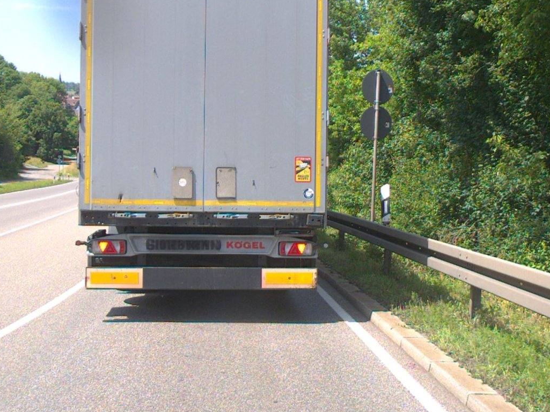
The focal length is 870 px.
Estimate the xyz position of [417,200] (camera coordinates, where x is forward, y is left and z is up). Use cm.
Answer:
(1880, -306, 12)

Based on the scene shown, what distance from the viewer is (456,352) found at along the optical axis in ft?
23.3

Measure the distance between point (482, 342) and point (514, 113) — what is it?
891cm

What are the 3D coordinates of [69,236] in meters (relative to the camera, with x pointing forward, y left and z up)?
(20.45, 4.88, -0.68)

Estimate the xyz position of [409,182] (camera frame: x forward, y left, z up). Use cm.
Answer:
(1968, -303, 50)

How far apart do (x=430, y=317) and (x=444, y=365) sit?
193cm

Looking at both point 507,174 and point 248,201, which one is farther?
point 507,174

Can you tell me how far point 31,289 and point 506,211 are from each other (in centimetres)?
810

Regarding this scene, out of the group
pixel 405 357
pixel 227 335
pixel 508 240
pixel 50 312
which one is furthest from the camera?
pixel 508 240

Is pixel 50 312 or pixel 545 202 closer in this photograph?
pixel 50 312

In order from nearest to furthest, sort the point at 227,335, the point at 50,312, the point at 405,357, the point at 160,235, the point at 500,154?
the point at 405,357 → the point at 227,335 → the point at 50,312 → the point at 160,235 → the point at 500,154

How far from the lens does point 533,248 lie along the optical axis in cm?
1330

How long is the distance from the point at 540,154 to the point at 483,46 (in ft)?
8.93

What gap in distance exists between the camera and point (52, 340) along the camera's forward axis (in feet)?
27.6

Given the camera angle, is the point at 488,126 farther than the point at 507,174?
Yes

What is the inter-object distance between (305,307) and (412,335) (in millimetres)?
1609

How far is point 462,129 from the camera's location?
652 inches

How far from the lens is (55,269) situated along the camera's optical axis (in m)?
13.6

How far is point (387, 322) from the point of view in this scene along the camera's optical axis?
8.81 meters

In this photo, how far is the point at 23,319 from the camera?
889cm

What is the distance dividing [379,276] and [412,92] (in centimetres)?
1056

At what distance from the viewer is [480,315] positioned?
8334mm

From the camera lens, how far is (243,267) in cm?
966
